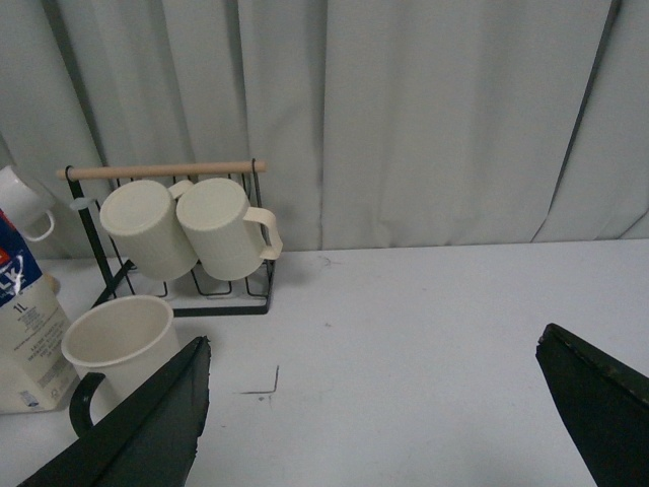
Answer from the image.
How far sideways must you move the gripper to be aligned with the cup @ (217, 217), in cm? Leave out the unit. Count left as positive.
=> 11.9
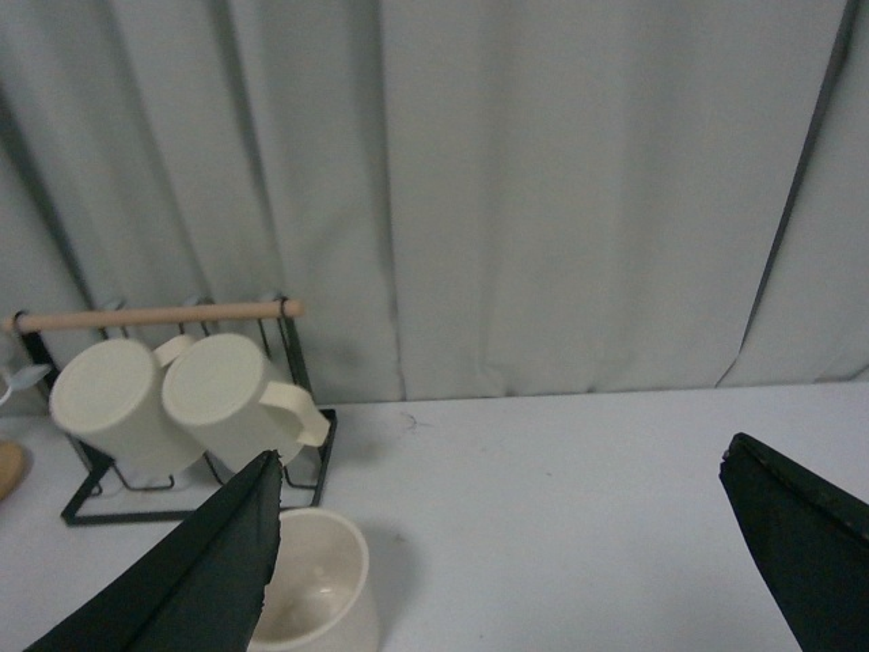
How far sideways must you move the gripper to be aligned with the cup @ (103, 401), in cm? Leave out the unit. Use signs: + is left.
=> 23.8
